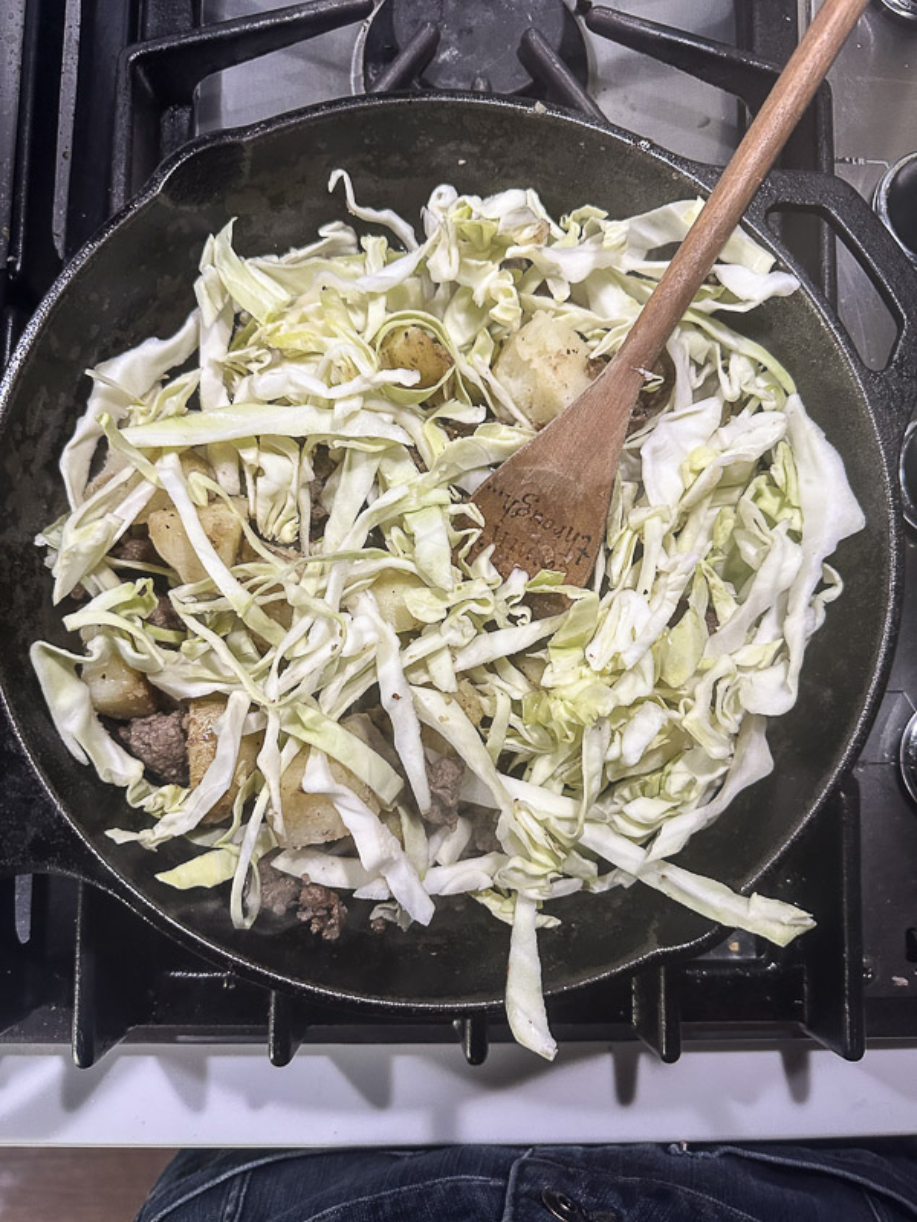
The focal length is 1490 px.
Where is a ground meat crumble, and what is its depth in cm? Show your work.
Position in the image: (159, 744)
Edge pixels: (135, 717), (187, 782)
Size in pixels = √((187 − 135)² + (782 − 717)²) = 83 px
Physical size ≈ 3.0 cm
Distance = focal length × physical size ÷ size in pixels = 1490 × 3.0 ÷ 83 = 53.9 cm
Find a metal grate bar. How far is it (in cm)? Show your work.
Position in the image: (555, 75)
Edge pixels: (523, 34), (601, 122)
Size in pixels = √((601 − 523)² + (122 − 34)²) = 118 px
Physical size ≈ 4.7 cm
Distance = focal length × physical size ÷ size in pixels = 1490 × 4.7 ÷ 118 = 59.3 cm
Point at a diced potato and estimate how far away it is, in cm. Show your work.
Position in the image: (208, 750)
Edge pixels: (204, 697), (230, 813)
Size in pixels = √((230 − 204)² + (813 − 697)²) = 119 px
Physical size ≈ 4.3 cm
Distance = focal length × physical size ÷ size in pixels = 1490 × 4.3 ÷ 119 = 53.8 cm
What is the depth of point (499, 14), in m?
0.615
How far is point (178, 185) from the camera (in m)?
0.520
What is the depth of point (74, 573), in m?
0.524
